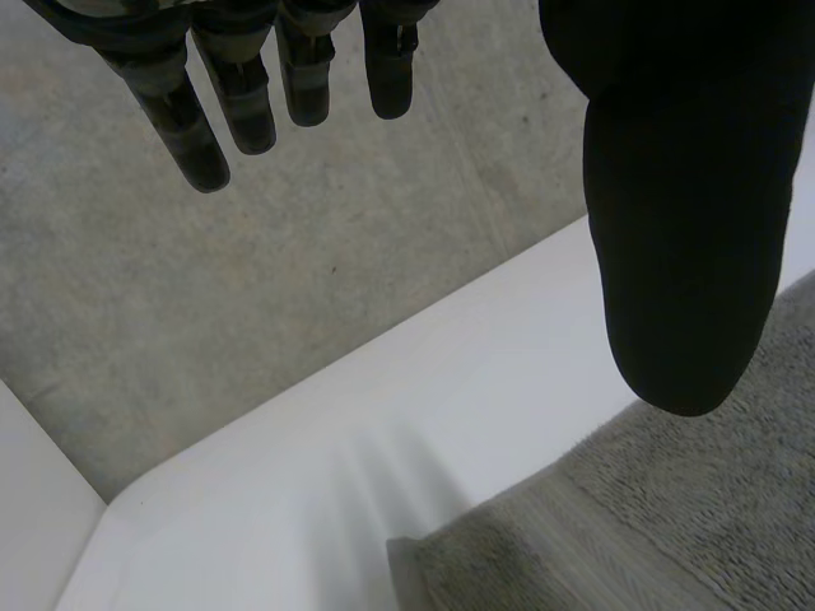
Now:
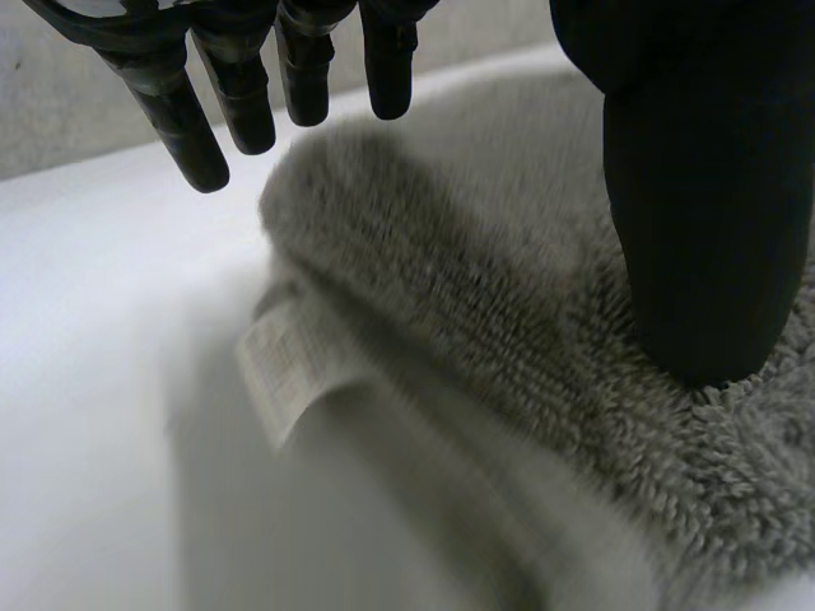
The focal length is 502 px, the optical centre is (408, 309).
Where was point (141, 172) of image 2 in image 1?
[453, 334]
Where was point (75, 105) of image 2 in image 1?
[373, 289]
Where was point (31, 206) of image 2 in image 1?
[381, 385]
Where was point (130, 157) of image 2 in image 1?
[424, 322]
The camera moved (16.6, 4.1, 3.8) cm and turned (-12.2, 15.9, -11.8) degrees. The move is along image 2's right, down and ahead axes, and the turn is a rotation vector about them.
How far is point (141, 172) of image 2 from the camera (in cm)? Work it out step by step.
In image 1: (453, 334)
Lens distortion: small
With the camera's turn undone = (453, 334) rotated by (12.2, -15.9, 11.8) degrees = (318, 220)
Parallax in x = 318 - 141 = 177 px
Pixels from centre = 318 - 408 = -90 px
Depth = (focal length * move right - pixels from centre * move ahead) / parallax = (502 * 16.6 - (-90) * 3.8) / 177 = (8333.2 - (-342)) / 177 = 8675.2 / 177 = 49.0 cm
